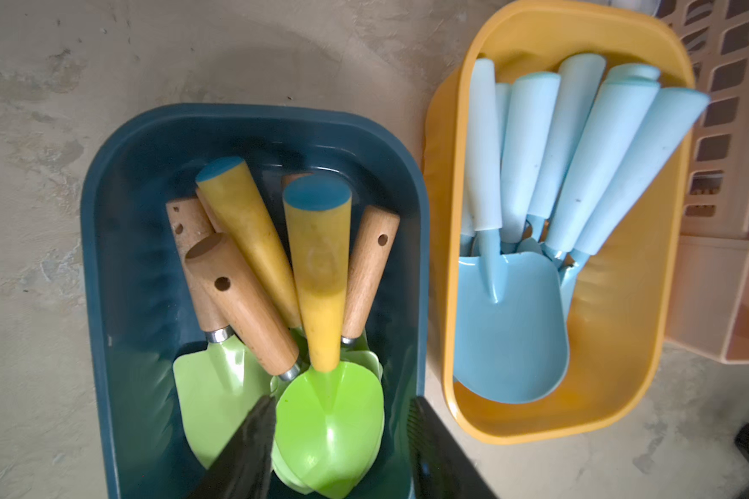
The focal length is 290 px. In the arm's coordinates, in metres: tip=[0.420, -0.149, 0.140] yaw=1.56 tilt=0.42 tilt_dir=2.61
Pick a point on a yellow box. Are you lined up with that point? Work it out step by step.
Yellow box: at (640, 288)
Spot straight below the gripper: (326, 346)
Offset right in the picture ≈ 0.225 m
Offset up in the picture ≈ 0.012 m
Picture right, in the arm's axes = (cos(yaw), sin(yaw)) = (cos(1.56), sin(1.56)) = (0.011, 1.000)
Picture up, in the arm's axes = (-sin(yaw), cos(yaw)) = (-1.000, 0.011)
Move = offset right × picture right + offset up × picture up = 0.225 × (0.011, 1.000) + 0.012 × (-1.000, 0.011) = (-0.010, 0.225) m
Target = tip + move = (0.420, -0.149) + (-0.010, 0.225) = (0.410, 0.076) m
Distance to move = √((-0.010)² + 0.225²) = 0.225 m
Lined up (within 0.02 m)? 0.225 ≥ 0.02, so no
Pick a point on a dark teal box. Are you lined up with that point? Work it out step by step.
Dark teal box: at (96, 265)
Spot straight below the gripper: (326, 346)
Offset right in the picture ≈ -0.099 m
Offset up in the picture ≈ 0.040 m
Picture right, in the arm's axes = (cos(yaw), sin(yaw)) = (cos(1.56), sin(1.56)) = (0.011, 1.000)
Picture up, in the arm's axes = (-sin(yaw), cos(yaw)) = (-1.000, 0.011)
Move = offset right × picture right + offset up × picture up = -0.099 × (0.011, 1.000) + 0.040 × (-1.000, 0.011) = (-0.041, -0.099) m
Target = tip + move = (0.420, -0.149) + (-0.041, -0.099) = (0.379, -0.248) m
Distance to move = √((-0.041)² + (-0.099)²) = 0.107 m
Lined up (within 0.02 m)? 0.107 ≥ 0.02, so no
